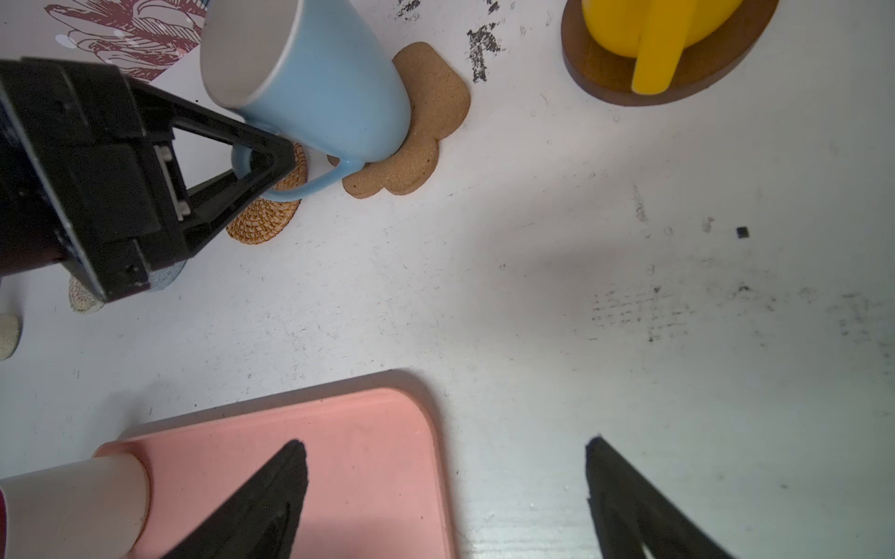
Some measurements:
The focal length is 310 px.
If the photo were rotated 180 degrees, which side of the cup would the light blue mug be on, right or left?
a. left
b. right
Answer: b.
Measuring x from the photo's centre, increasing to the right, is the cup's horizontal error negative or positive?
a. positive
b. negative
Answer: a.
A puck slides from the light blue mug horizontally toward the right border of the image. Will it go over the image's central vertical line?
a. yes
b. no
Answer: a.
